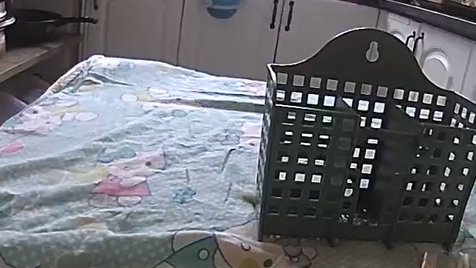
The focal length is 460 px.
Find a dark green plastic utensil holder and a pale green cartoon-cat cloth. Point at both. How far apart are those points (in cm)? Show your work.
Dark green plastic utensil holder: at (370, 154), depth ≈ 35.1 cm
Pale green cartoon-cat cloth: at (15, 198), depth ≈ 32.1 cm
Offset across the image ≈ 28.9 cm
Depth offset = 35.1 − 32.1 = 3.0 cm
Straight-line distance = √(offset across the image² + depth offset²) = √(28.9² + 3.0²) = 29.1 cm
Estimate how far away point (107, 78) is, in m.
0.649
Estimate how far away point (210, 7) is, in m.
1.721
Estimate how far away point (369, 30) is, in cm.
37.4
